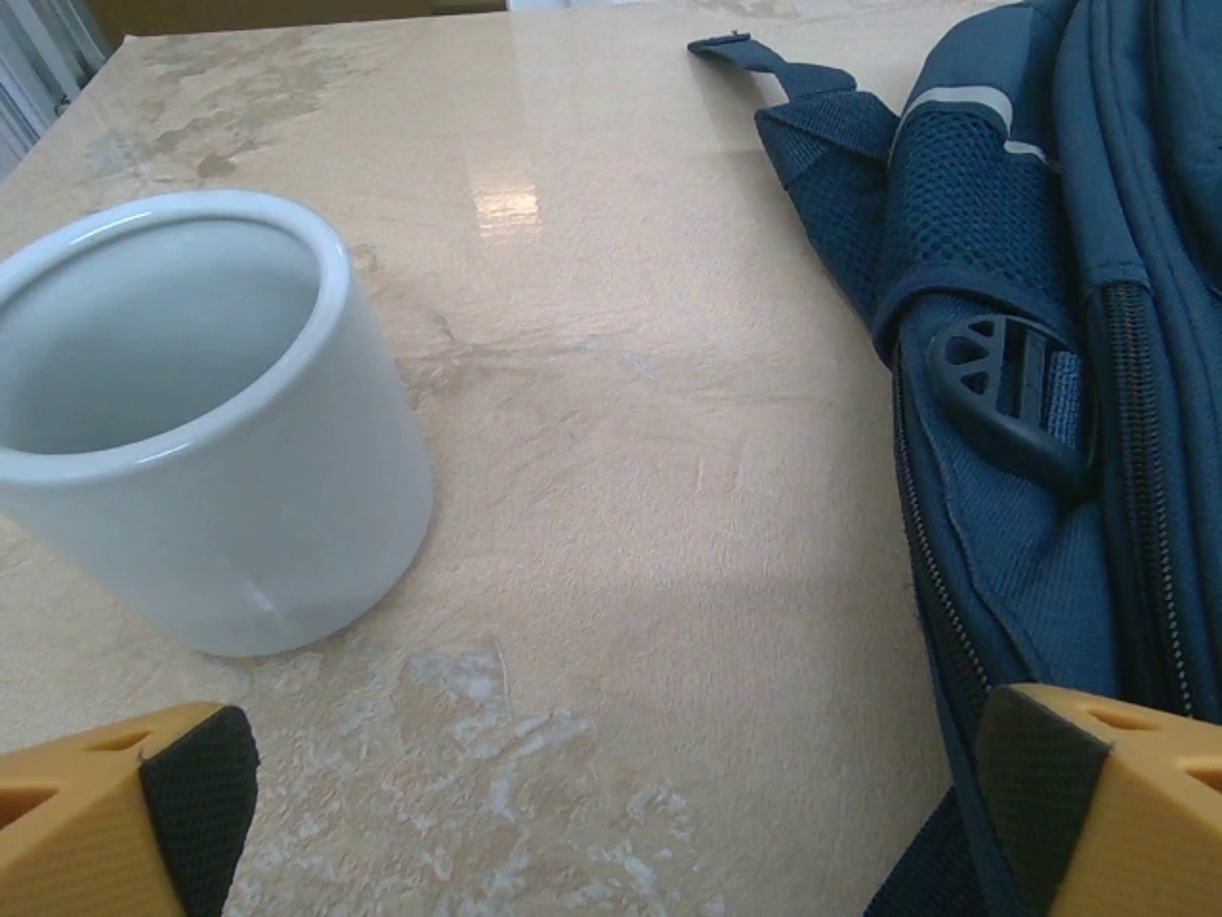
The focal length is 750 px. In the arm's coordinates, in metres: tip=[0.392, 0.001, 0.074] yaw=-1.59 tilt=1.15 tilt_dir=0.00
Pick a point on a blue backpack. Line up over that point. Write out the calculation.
Blue backpack: pixel (1016, 230)
Spot straight below the gripper: (637, 858)
Gap right in the picture ≈ 0.101 m
Gap up in the picture ≈ 0.134 m
Picture right, in the arm's axes = (cos(yaw), sin(yaw)) = (cos(-1.59), sin(-1.59)) = (-0.019, -1.000)
Picture up, in the arm's axes = (-sin(yaw), cos(yaw)) = (1.000, -0.019)
Move = gap right · picture right + gap up · picture up = 0.101 · (-0.019, -1.000) + 0.134 · (1.000, -0.019) = (0.132, -0.104) m
Goal = tip + move = (0.392, 0.001) + (0.132, -0.104) = (0.524, -0.103) m
Distance to move = √(0.132² + (-0.104)²) = 0.168 m
Lined up already (within 0.02 m)? 0.168 ≥ 0.02, so no
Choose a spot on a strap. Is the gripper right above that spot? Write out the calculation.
Strap: pixel (804, 81)
Spot straight below the gripper: (637, 858)
Gap right in the picture ≈ 0.074 m
Gap up in the picture ≈ 0.270 m
Picture right, in the arm's axes = (cos(yaw), sin(yaw)) = (cos(-1.59), sin(-1.59)) = (-0.019, -1.000)
Picture up, in the arm's axes = (-sin(yaw), cos(yaw)) = (1.000, -0.019)
Move = gap right · picture right + gap up · picture up = 0.074 · (-0.019, -1.000) + 0.270 · (1.000, -0.019) = (0.269, -0.079) m
Goal = tip + move = (0.392, 0.001) + (0.269, -0.079) = (0.661, -0.078) m
Distance to move = √(0.269² + (-0.079)²) = 0.280 m
Lined up (within 0.02 m)? 0.280 ≥ 0.02, so no
